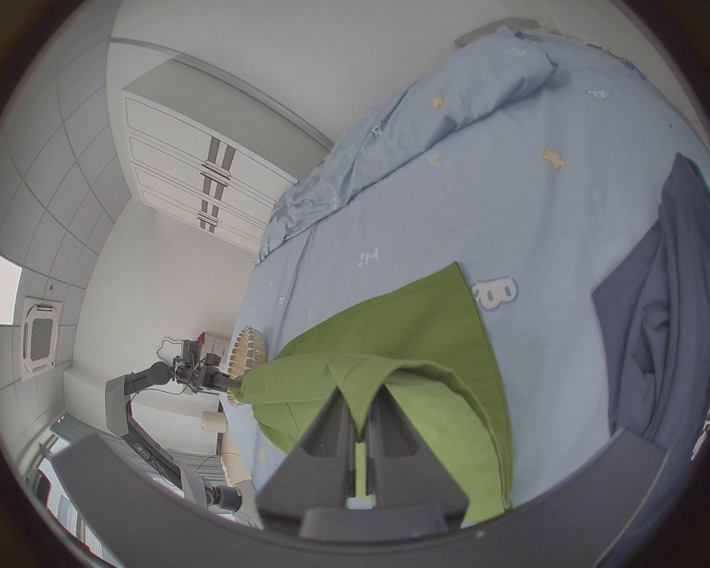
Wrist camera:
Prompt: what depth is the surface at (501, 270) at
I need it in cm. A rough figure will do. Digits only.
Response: 18

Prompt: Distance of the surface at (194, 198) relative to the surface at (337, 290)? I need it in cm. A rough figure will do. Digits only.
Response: 198

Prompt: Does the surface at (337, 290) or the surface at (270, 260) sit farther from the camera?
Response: surface at (270, 260)

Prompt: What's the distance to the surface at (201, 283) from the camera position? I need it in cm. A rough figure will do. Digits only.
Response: 239

